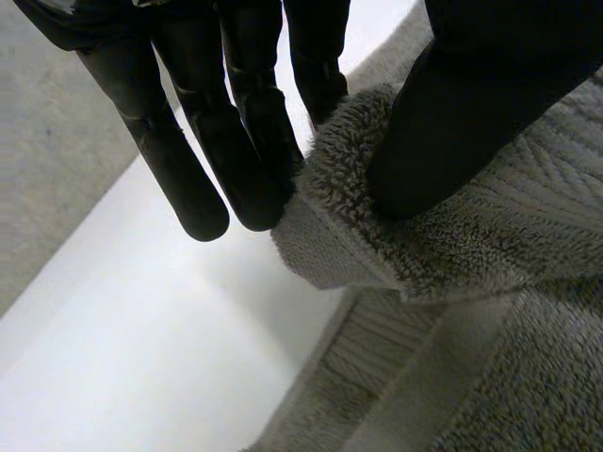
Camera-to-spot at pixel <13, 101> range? 444 millimetres.
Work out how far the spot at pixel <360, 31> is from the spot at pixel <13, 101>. 419 millimetres.
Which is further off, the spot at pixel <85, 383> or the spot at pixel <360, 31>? The spot at pixel <360, 31>.
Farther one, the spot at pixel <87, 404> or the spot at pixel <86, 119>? The spot at pixel <86, 119>.
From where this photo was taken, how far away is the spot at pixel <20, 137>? 456 millimetres.
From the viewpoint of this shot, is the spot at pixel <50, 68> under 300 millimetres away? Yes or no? No.
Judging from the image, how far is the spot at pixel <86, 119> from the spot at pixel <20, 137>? 79 millimetres.
